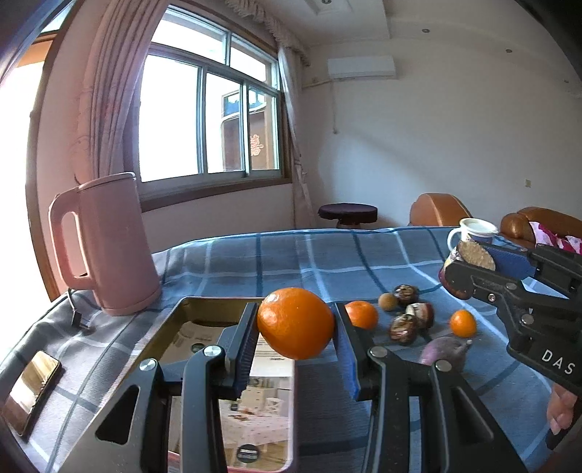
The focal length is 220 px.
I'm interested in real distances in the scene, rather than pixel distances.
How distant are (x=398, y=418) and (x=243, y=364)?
59mm

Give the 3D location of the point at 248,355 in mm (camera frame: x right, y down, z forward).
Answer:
(-19, 44, 85)

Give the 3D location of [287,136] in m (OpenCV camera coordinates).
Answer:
(-0.065, -1.286, 2.289)

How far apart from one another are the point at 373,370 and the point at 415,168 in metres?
2.652

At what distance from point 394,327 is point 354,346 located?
0.184 meters

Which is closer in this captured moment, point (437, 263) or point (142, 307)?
point (142, 307)

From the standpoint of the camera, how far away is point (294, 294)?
0.107 meters

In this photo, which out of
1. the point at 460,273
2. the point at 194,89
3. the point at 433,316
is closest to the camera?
the point at 460,273

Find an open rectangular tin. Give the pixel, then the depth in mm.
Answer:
(203, 309), 272 mm

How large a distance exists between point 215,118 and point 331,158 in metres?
1.505

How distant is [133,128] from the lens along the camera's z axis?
0.793 m

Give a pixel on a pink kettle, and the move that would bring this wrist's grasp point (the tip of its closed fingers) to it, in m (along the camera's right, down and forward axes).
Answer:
(105,244), offset (-0.295, -0.045, 0.130)

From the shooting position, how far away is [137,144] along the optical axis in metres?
0.856

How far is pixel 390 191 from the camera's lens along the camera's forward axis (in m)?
2.355

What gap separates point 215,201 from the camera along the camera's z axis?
146.7 centimetres

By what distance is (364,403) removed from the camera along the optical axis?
159 mm

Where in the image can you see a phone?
(32, 389)

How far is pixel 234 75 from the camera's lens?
4.651ft

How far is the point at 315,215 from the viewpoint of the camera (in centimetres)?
270.4

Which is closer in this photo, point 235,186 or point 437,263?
point 437,263
